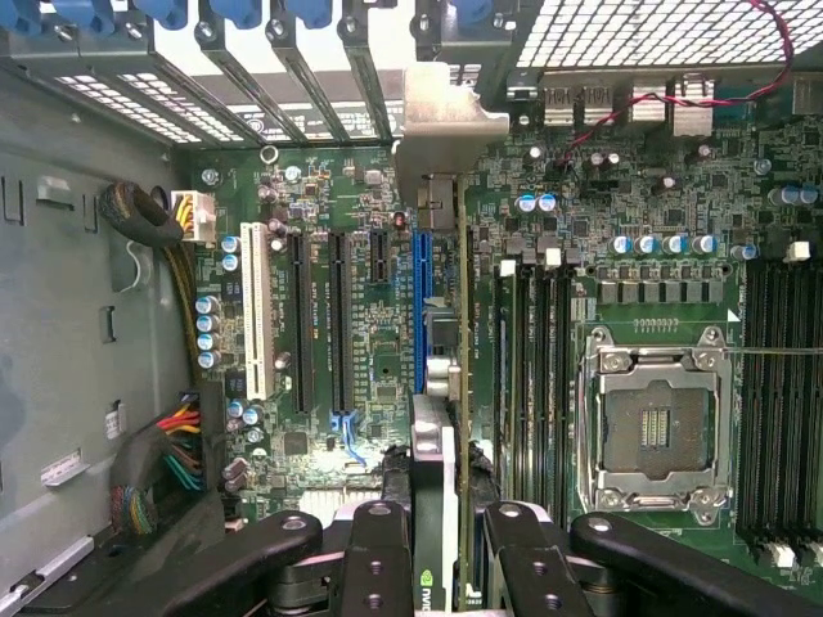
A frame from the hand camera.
**Question:** Does the CPU socket fit in 4.8 inches of space side to side? True or false?
**Answer:** true

**Question:** What's the distance to the motherboard at pixel (644, 282) from the camera position in inches? Leave out the unit.
**Answer:** 9.8

**Question:** What distance separates the CPU socket from the camera in inches? Leave out the unit.
**Answer:** 9.9

**Question:** Please give distance of the motherboard at pixel (644, 282) from the CPU socket at pixel (652, 404). Measure in inches. Leave out the unit.
**Answer:** 2.4

